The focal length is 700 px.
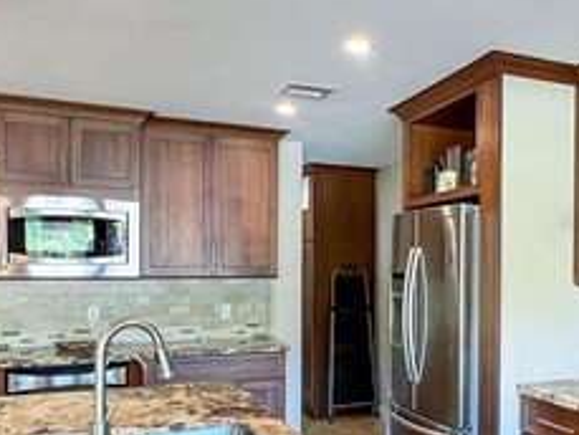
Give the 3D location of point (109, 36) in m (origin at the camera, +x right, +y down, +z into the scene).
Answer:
(-0.68, -0.72, 3.22)

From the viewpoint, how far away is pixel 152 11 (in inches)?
113

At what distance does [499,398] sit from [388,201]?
12.2 ft

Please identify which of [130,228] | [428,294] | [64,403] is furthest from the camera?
[130,228]

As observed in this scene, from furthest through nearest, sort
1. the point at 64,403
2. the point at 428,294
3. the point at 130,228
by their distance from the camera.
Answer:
the point at 130,228
the point at 428,294
the point at 64,403

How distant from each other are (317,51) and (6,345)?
2.85 m

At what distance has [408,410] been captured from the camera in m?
3.57

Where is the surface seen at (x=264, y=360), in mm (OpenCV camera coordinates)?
(-129, 912, 4579)

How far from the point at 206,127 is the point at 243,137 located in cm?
24

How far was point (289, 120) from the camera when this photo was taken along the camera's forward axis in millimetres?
4632

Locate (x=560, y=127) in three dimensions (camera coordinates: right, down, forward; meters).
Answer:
(1.27, -0.43, 3.14)

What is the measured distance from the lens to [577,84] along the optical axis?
3.14 meters

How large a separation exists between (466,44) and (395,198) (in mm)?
3561

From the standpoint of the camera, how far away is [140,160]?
476cm

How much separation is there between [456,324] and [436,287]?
25 cm

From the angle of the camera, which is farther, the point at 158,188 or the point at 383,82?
the point at 158,188

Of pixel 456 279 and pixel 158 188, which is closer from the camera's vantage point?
pixel 456 279

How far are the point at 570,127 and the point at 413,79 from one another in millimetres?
817

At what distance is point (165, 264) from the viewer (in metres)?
4.79

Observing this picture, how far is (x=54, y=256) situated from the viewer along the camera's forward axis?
179 inches

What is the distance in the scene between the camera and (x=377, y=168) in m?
6.77

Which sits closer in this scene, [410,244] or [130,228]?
[410,244]

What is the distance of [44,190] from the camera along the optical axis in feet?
15.0
